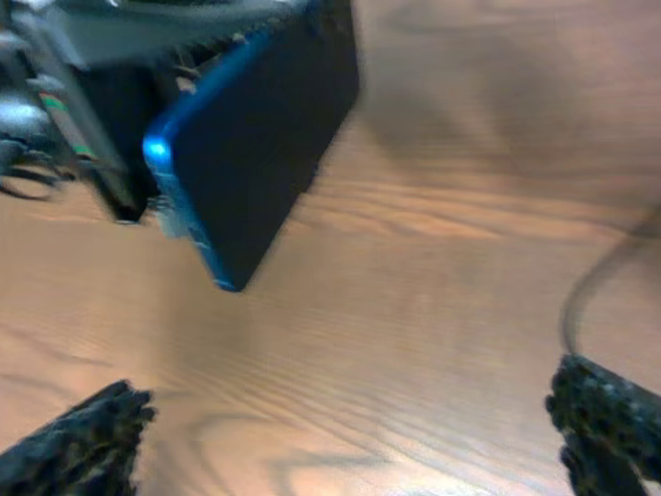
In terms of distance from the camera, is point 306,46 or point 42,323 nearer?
point 306,46

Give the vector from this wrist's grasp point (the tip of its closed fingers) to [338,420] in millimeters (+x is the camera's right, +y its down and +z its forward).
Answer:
(7, 107, 272)

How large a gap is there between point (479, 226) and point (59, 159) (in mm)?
293

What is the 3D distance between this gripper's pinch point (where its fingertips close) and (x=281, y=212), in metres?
0.11

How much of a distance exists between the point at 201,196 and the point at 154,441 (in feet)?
1.34

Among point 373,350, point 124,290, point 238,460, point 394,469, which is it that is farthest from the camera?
point 124,290

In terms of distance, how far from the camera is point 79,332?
0.60m

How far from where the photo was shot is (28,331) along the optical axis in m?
0.67

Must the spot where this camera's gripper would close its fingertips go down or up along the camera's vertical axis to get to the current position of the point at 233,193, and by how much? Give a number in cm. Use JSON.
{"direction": "up", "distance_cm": 5.4}

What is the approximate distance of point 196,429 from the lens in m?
0.44

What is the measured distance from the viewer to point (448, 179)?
15.39 inches

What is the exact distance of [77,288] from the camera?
63.8cm

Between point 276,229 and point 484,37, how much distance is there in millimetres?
344

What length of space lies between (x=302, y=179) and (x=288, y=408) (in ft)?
0.84

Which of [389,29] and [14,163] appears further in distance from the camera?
[389,29]

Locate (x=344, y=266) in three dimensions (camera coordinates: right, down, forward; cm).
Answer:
(1.3, 1.7, 41.6)

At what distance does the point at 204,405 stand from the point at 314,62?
36.3cm

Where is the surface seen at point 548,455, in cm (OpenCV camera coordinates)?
(14.0, 13.3, 28.5)

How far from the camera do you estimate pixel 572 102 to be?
0.36 meters

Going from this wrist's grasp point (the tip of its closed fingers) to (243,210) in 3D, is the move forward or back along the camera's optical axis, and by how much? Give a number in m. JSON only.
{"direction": "forward", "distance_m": 0.074}

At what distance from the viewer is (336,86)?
222 millimetres

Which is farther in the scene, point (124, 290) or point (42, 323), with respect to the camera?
point (42, 323)

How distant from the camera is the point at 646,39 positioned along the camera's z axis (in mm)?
344

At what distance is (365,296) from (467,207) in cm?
11.5

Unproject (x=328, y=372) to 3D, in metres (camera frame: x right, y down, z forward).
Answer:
(-0.002, 0.107, 0.386)

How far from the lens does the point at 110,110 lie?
0.18 meters

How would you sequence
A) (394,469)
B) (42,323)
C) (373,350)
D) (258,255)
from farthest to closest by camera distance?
(42,323), (373,350), (394,469), (258,255)
